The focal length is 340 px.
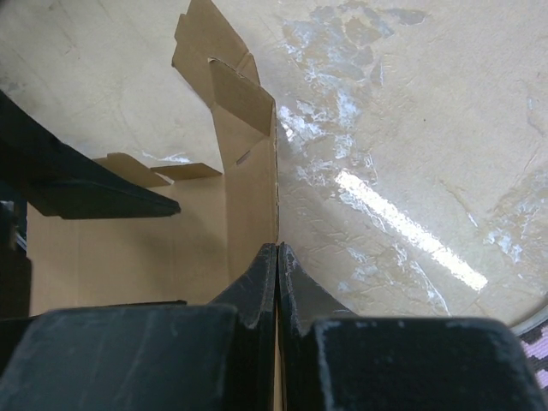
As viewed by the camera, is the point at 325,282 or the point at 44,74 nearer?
the point at 325,282

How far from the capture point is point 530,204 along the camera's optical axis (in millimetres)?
251

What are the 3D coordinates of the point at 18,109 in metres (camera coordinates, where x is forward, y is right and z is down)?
(0.135, -0.106, -0.041)

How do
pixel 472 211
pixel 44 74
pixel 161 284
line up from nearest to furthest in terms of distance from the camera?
pixel 472 211, pixel 161 284, pixel 44 74

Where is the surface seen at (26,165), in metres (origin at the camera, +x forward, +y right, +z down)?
(0.140, -0.107, -0.019)

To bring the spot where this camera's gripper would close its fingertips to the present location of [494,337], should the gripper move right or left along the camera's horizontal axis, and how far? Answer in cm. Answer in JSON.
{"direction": "right", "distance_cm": 2.2}

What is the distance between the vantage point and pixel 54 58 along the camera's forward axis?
1.029ft

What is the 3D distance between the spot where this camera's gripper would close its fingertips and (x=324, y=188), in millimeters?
134

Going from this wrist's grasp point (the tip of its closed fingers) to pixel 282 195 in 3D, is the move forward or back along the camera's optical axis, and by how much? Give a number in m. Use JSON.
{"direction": "forward", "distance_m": 0.128}

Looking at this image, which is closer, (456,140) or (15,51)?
(456,140)

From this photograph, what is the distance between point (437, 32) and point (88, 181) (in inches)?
10.82

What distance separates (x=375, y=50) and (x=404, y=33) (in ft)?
0.087

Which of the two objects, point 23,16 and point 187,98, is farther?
point 23,16

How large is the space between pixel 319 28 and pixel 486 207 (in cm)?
19.7

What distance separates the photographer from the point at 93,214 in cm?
19.4

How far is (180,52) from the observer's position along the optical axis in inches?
11.28

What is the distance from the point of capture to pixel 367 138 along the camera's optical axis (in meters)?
0.270

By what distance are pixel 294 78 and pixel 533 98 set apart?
186mm

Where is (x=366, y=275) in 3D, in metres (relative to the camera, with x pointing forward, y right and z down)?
(0.265, 0.068, 0.051)

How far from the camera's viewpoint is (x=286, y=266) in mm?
112

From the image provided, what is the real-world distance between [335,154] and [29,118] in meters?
0.201

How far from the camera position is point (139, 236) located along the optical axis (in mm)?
288

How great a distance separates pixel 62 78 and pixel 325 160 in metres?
0.257

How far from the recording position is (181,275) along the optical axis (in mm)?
280

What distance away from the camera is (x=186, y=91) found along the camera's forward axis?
29.4cm

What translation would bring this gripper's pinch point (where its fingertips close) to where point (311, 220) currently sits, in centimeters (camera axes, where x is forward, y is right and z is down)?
(12.4, 2.6, -1.0)

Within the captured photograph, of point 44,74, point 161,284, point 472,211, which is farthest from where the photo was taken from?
point 44,74
